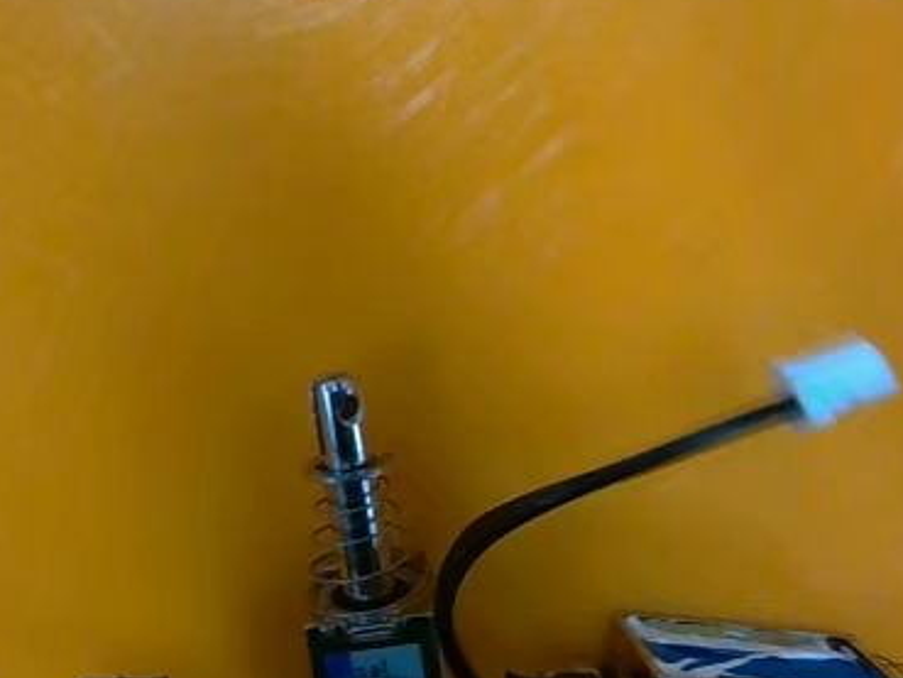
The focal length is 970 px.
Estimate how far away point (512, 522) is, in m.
0.113
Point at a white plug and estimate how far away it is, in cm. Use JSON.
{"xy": [833, 383], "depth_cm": 11.1}
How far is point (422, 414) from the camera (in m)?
0.111
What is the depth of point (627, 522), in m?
0.113
